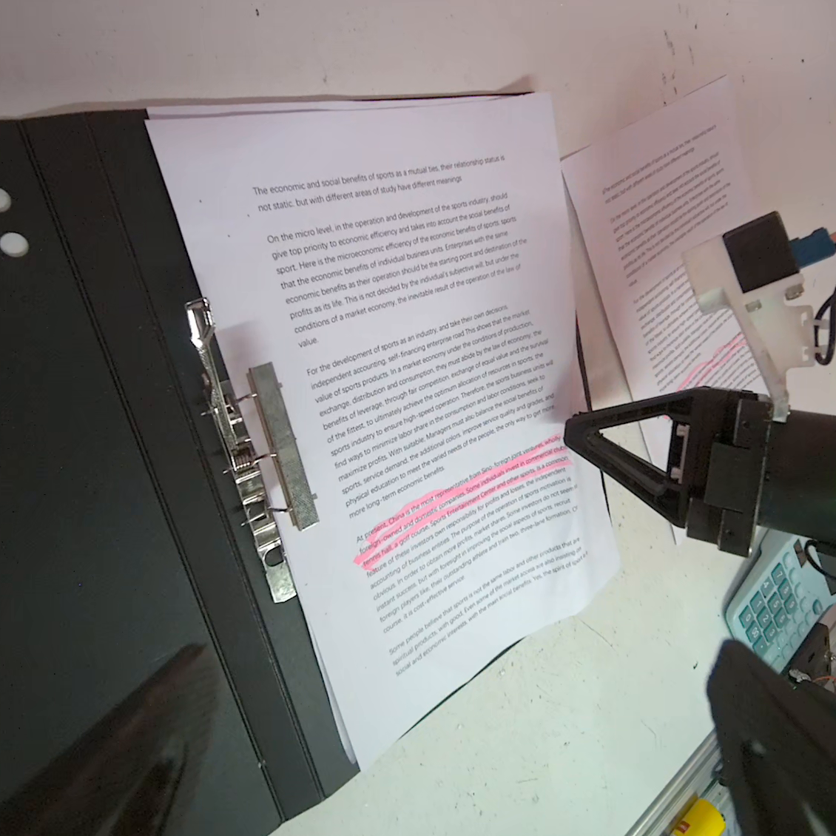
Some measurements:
[request] To point directly at the sheet located at (x=373, y=228), which way does the arm need to shift in the wrist camera view, upward or downward?
[reply] up
[request] Would the gripper still be short of the sheet located at (x=373, y=228) after advancing 90 mm in the direction it points?
[reply] Yes
[request] Does reaching the sheet located at (x=373, y=228) mean moving the hand left or right?
[reply] left
